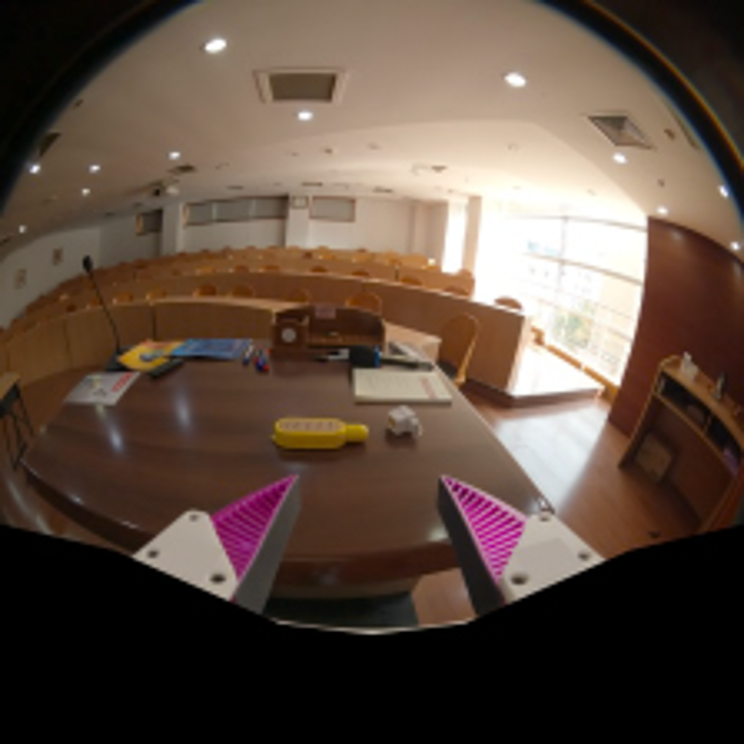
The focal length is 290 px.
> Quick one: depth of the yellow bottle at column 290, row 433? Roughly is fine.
524 mm
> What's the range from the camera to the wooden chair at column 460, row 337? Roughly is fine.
2372 mm
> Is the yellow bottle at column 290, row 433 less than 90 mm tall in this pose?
yes
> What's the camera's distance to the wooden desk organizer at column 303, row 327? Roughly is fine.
982 mm
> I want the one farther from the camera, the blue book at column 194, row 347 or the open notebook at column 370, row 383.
the blue book
